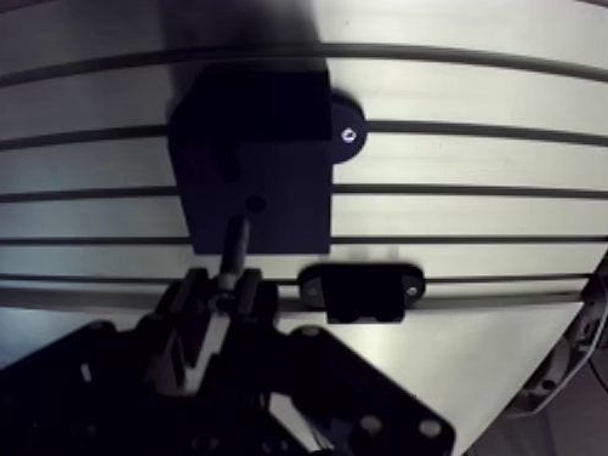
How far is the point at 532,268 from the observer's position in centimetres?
36.8

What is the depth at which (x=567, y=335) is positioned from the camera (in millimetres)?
431

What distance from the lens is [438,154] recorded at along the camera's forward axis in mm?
287

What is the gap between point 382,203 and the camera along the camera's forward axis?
318 mm

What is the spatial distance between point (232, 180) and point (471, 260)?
0.229 meters

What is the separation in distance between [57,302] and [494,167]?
395mm

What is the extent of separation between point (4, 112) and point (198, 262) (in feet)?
0.623

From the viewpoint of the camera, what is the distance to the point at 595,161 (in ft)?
0.933

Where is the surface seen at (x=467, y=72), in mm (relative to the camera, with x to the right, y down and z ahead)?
(93, -90, 244)

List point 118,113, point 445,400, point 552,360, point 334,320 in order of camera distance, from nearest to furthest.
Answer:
point 118,113
point 334,320
point 552,360
point 445,400

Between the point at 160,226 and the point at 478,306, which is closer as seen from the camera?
the point at 160,226

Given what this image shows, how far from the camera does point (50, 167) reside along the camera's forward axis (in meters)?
0.294

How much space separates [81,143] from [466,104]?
0.246 meters

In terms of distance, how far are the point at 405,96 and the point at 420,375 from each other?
32.8 centimetres

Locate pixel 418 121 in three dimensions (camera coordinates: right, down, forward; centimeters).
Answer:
(7.0, -6.6, 27.6)

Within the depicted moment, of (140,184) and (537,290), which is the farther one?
(537,290)

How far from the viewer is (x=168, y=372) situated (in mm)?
123

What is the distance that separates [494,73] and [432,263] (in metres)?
0.169

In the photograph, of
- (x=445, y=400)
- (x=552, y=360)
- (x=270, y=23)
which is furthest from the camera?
(x=445, y=400)

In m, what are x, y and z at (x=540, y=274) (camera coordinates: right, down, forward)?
(0.210, 0.040, 0.373)

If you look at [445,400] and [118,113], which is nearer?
[118,113]

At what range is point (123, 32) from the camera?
22.7 cm

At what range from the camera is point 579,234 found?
13.27 inches
